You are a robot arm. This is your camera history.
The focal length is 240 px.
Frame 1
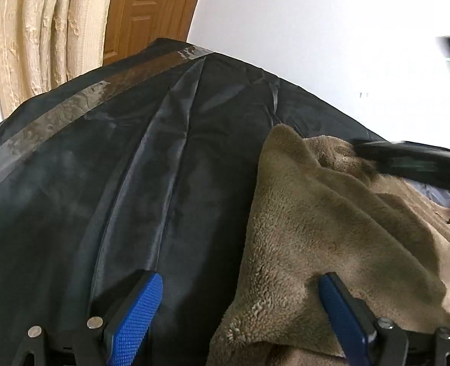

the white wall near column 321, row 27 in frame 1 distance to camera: 42.4 in
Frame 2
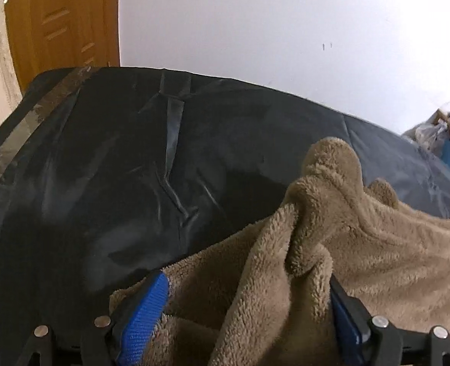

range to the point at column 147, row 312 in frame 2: 3.0 in
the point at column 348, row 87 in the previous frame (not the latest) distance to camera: 48.3 in
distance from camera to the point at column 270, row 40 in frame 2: 45.2 in
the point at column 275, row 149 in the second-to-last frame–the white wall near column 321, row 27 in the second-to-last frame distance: 54.3 in
